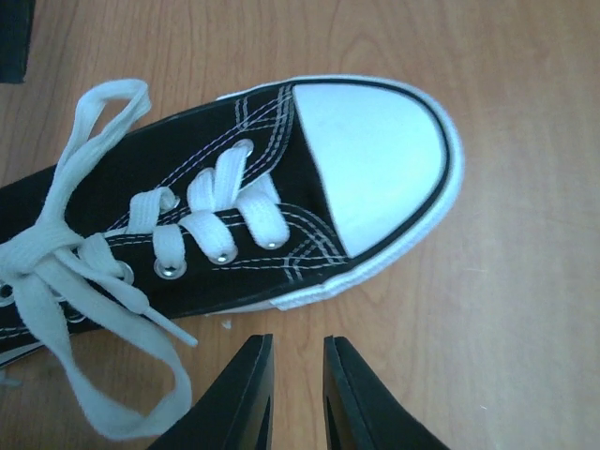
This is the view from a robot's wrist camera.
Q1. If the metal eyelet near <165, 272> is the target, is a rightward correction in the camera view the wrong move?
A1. yes

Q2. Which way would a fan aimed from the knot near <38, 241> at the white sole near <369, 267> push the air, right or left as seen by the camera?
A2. right

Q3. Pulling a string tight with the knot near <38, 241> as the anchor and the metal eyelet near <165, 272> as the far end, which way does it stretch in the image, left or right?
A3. right

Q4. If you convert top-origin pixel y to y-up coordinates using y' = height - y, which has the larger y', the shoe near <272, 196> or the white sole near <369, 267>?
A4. the shoe

